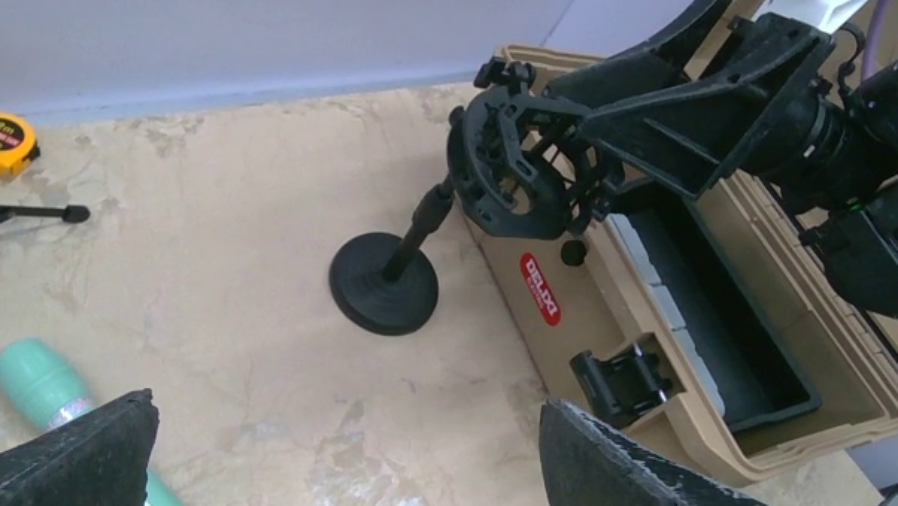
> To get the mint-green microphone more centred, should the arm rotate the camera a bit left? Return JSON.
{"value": "yes"}
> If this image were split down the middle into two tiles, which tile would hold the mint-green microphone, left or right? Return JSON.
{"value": "left"}
